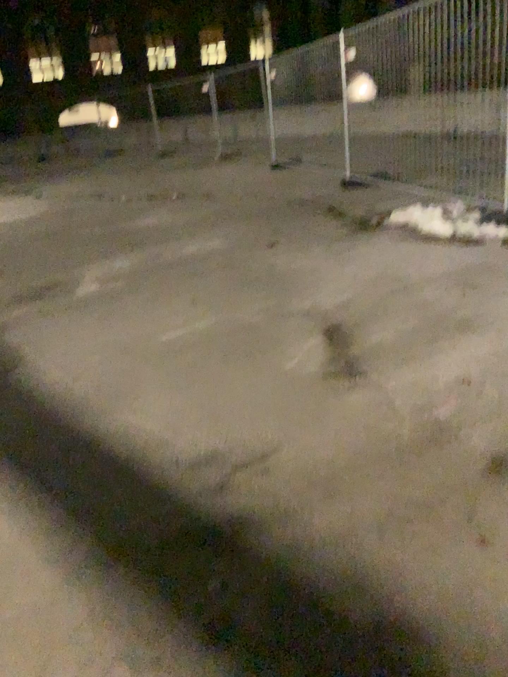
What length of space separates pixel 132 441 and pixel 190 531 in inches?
25.3

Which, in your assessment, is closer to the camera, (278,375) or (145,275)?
(278,375)

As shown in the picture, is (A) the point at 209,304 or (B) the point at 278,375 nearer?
(B) the point at 278,375

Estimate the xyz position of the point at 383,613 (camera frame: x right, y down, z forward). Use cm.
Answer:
(37, 80, 160)

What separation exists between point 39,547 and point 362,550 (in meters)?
1.11

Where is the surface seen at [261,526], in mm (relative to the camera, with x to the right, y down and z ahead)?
(32, 679, 1955)

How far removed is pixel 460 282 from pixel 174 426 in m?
2.28

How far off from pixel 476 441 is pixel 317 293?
1.87 meters

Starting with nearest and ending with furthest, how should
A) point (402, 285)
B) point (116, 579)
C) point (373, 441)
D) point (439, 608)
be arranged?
point (439, 608), point (116, 579), point (373, 441), point (402, 285)

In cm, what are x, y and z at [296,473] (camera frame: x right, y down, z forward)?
(17, 56, 220)

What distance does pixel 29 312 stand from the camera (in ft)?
14.4

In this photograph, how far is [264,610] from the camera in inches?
64.6

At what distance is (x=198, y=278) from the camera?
4645 mm

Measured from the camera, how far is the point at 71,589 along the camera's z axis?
178 centimetres

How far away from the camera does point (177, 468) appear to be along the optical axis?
229cm

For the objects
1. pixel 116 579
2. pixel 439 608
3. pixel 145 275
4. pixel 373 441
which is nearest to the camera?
pixel 439 608

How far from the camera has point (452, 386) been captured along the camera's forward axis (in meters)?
2.63

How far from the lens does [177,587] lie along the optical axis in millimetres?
1755

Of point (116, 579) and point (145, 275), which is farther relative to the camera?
point (145, 275)

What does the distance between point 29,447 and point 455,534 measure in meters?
1.83

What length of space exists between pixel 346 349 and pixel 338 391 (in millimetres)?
435

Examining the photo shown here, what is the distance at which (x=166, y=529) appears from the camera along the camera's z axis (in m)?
1.99

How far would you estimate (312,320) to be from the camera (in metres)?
3.49
